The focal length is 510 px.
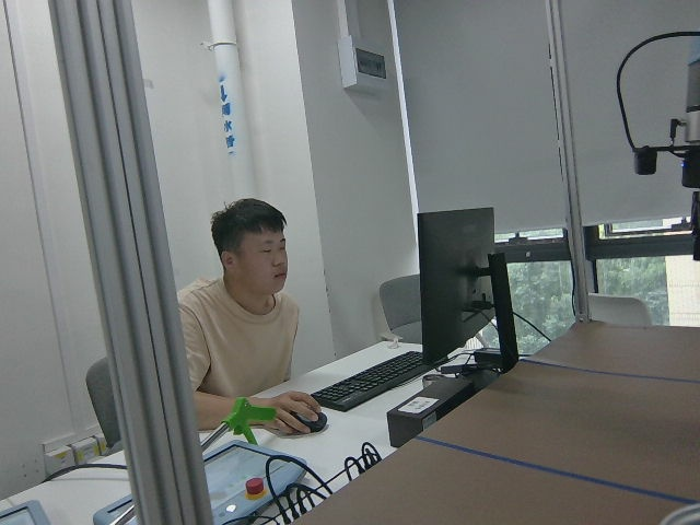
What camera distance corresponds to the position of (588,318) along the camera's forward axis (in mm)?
1352

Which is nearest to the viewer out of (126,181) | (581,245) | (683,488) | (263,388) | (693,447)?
(126,181)

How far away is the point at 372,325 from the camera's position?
8.724ft

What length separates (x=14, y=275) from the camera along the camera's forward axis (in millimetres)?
2049

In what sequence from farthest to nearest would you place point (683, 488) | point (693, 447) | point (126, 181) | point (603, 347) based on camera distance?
point (603, 347) > point (693, 447) > point (683, 488) > point (126, 181)

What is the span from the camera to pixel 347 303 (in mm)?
2525

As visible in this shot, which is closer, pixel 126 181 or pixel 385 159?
pixel 126 181

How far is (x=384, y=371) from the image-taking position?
1425mm

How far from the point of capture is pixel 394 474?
681 millimetres

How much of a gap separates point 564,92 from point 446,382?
79.8 centimetres

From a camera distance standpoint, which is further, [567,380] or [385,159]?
[385,159]

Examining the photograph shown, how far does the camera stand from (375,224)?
8.884 ft

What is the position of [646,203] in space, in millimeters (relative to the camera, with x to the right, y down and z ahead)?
(1317, -269, 2247)

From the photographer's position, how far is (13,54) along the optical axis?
6.790 feet

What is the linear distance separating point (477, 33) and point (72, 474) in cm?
257.7

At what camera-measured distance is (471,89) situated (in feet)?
8.741

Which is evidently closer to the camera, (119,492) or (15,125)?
(119,492)

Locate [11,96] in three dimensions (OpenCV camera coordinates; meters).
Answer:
(-1.380, -0.685, 2.059)

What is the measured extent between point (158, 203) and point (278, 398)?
2.550ft

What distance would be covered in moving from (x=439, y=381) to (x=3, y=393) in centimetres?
182.1

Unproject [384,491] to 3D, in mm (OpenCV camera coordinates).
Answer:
(43, 287, 641)

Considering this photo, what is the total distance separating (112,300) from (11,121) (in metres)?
2.097

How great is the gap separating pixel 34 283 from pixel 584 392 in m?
2.107
